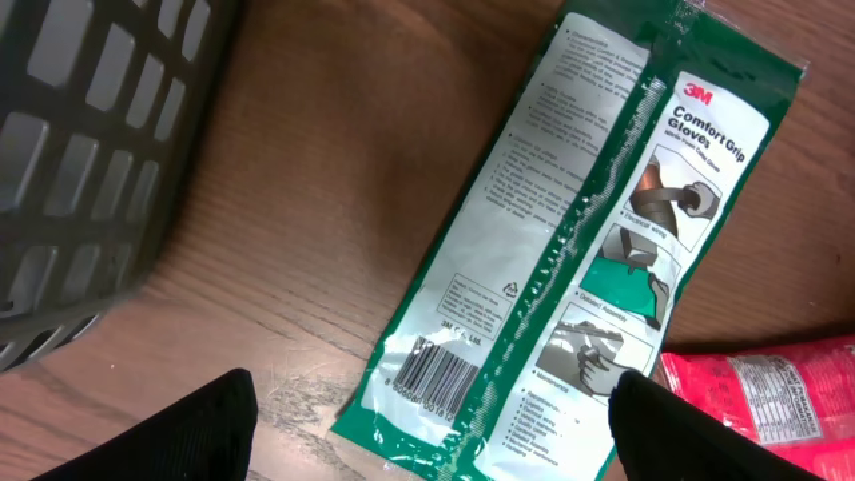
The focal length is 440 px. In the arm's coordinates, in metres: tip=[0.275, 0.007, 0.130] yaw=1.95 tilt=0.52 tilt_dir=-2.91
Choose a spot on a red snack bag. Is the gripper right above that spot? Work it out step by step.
Red snack bag: pixel (776, 392)
Going straight down, the gripper lands at: (406, 319)
Offset right in the image ≈ 0.194 m
Offset up in the image ≈ -0.037 m
Image right, in the arm's axes = (cos(yaw), sin(yaw)) = (cos(1.95), sin(1.95)) = (-0.370, 0.929)
Image up, in the arm's axes = (-sin(yaw), cos(yaw)) = (-0.929, -0.370)
Move = offset right × image right + offset up × image up = 0.194 × (-0.370, 0.929) + (-0.037) × (-0.929, -0.370) = (-0.037, 0.194) m
New position = tip + move = (0.275, 0.007) + (-0.037, 0.194) = (0.238, 0.201) m
Length of the move = √((-0.037)² + 0.194²) = 0.197 m
Lined up (within 0.02 m)? 0.197 ≥ 0.02, so no
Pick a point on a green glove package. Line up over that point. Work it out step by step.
Green glove package: pixel (651, 102)
Going straight down, the gripper lands at: (406, 319)
Offset right in the image ≈ 0.129 m
Offset up in the image ≈ 0.116 m
Image right, in the arm's axes = (cos(yaw), sin(yaw)) = (cos(1.95), sin(1.95)) = (-0.370, 0.929)
Image up, in the arm's axes = (-sin(yaw), cos(yaw)) = (-0.929, -0.370)
Move = offset right × image right + offset up × image up = 0.129 × (-0.370, 0.929) + 0.116 × (-0.929, -0.370) = (-0.155, 0.077) m
New position = tip + move = (0.275, 0.007) + (-0.155, 0.077) = (0.120, 0.084) m
Length of the move = √((-0.155)² + 0.077²) = 0.173 m
Lined up before the move (within 0.02 m)? 0.173 ≥ 0.02, so no
